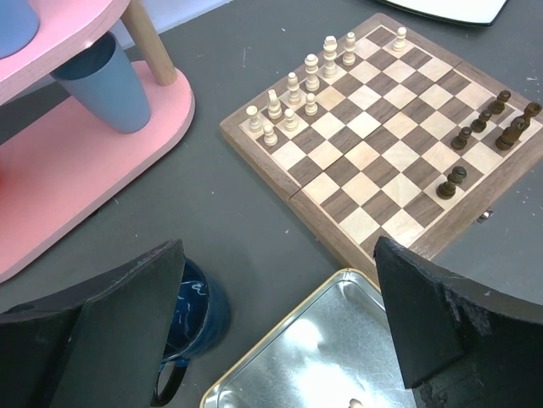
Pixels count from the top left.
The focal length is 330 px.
[request] Of the spot at pixel (321, 263) and the spot at pixel (338, 55), which sits deeper in the scene?
[reply] The spot at pixel (338, 55).
[request] camera to the spot at pixel (120, 101) distance pls
[reply] 0.378 m.
[request] Length of the straight line joining the spot at pixel (361, 110) and the spot at pixel (252, 172)?
[reply] 0.154 m.
[request] What's nearer the camera in this picture, the spot at pixel (464, 257) or the spot at pixel (361, 110)?
[reply] The spot at pixel (464, 257).
[request] I want to know how far the spot at pixel (218, 267) is from the camera.
[reply] 0.370 m.
[request] From the viewpoint of this shot, is the spot at pixel (252, 172) under 0.64 m away? Yes or no?
[reply] Yes.
[request] If you stretched a string from the spot at pixel (218, 267) straight to the spot at pixel (321, 263), how long would it be?
[reply] 0.115 m.
